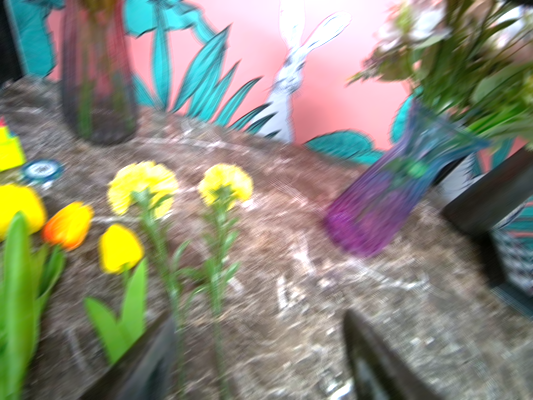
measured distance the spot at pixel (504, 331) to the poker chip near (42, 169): 28.8 inches.
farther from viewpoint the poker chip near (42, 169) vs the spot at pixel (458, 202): The spot at pixel (458, 202).
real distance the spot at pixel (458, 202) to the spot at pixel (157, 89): 31.1 inches.
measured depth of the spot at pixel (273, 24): 17.9 inches.
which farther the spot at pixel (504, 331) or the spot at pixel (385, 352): The spot at pixel (504, 331).
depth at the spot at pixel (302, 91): 22.1 inches.
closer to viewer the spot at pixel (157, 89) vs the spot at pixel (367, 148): The spot at pixel (157, 89).
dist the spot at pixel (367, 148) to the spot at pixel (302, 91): 11.8 inches.
